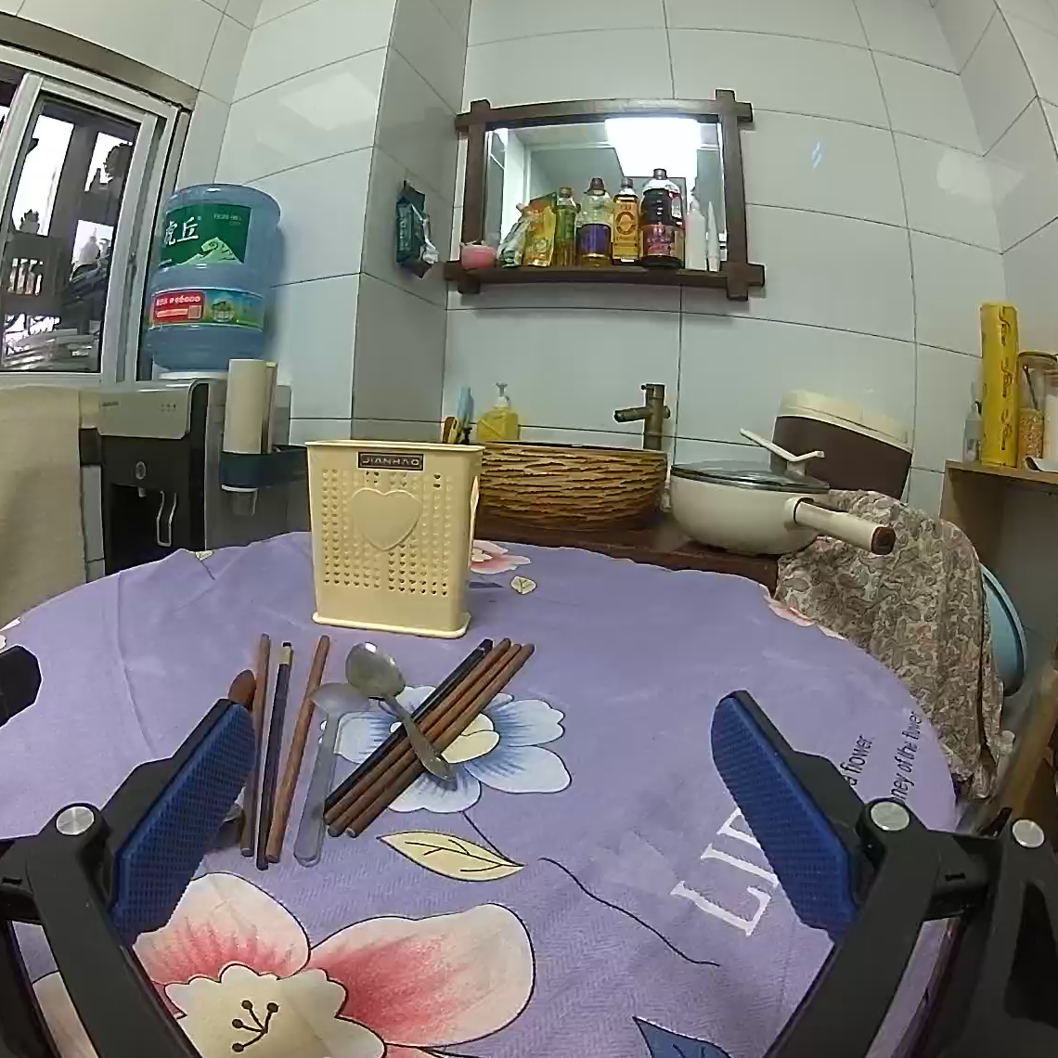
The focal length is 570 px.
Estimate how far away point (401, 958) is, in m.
0.151
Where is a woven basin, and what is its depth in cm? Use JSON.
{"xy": [529, 483], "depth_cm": 95.1}
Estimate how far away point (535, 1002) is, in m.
0.134
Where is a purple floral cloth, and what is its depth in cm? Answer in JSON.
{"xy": [560, 932], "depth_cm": 16.3}
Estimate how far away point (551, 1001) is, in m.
0.134
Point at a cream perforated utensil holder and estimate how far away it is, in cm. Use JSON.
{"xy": [390, 509], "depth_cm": 44.6}
